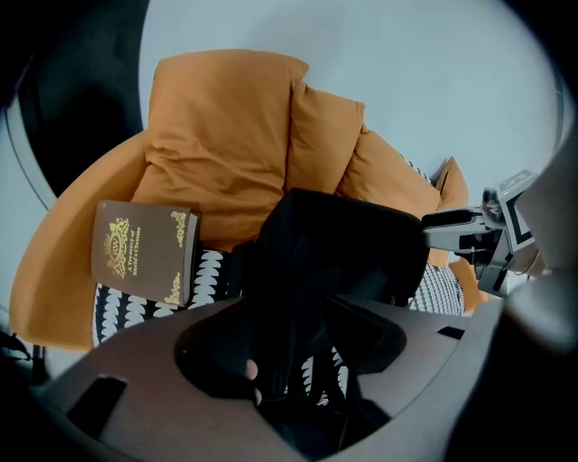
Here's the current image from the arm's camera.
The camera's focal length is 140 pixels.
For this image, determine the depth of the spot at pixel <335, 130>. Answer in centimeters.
approximately 25.1 cm
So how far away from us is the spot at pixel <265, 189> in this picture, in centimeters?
approximately 28.8 cm
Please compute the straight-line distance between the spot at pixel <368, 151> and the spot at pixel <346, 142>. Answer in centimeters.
approximately 7.3 cm
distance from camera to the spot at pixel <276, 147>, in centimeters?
approximately 26.6 cm
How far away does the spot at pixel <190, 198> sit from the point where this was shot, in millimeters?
approximately 211 mm
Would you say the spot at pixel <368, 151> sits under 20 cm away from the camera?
no
